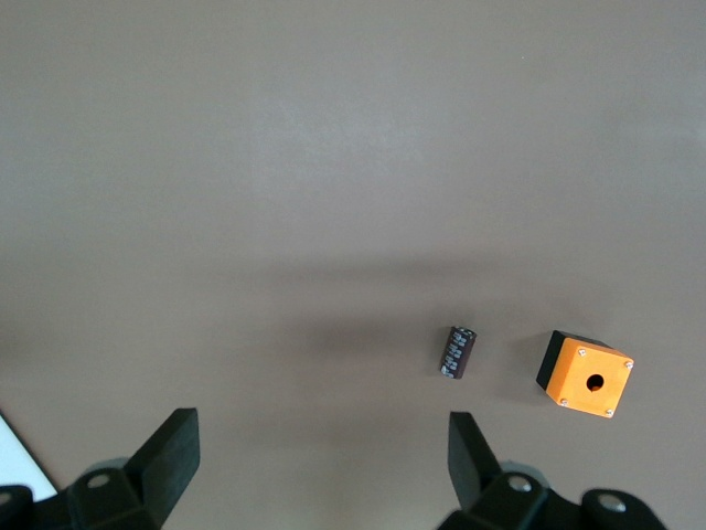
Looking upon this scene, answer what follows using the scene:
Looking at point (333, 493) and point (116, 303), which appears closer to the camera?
point (116, 303)

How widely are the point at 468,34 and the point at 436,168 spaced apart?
0.517 feet

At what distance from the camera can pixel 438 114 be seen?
1.680 feet

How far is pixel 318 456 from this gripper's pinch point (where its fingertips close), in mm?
472

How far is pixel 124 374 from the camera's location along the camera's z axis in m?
0.57

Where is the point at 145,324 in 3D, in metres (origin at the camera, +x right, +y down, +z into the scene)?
(-0.276, 0.075, 0.557)

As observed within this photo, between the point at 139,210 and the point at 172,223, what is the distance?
0.04 metres

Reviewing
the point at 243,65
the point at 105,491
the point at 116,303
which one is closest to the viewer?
the point at 105,491

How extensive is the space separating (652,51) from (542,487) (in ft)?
1.93

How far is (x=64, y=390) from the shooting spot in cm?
57.3

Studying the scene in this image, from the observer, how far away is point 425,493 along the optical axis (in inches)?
23.48

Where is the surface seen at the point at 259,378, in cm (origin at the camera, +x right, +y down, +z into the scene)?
(-12.8, 14.9, 56.9)

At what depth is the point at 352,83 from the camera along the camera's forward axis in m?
0.51

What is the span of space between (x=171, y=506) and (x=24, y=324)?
1.891 feet

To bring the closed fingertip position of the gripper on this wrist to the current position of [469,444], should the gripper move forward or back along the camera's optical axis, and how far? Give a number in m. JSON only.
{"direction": "back", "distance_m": 0.040}

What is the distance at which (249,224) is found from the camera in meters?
0.54

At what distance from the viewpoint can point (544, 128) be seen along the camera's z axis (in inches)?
20.26

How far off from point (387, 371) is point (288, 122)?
1.119 feet

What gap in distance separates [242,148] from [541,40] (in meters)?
0.38

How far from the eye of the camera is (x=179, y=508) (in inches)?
23.73

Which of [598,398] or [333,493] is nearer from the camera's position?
[598,398]

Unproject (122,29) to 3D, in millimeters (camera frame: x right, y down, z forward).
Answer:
(-274, -279, 498)

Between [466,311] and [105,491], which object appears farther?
[466,311]

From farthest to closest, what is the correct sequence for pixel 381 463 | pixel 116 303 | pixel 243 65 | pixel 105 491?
pixel 381 463, pixel 116 303, pixel 243 65, pixel 105 491

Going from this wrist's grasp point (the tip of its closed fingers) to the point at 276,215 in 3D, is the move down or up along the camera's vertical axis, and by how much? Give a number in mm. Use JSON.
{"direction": "up", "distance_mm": 123}

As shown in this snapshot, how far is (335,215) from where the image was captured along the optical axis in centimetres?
53.3

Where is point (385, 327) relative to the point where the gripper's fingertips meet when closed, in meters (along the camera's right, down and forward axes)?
(0.049, 0.019, 0.393)
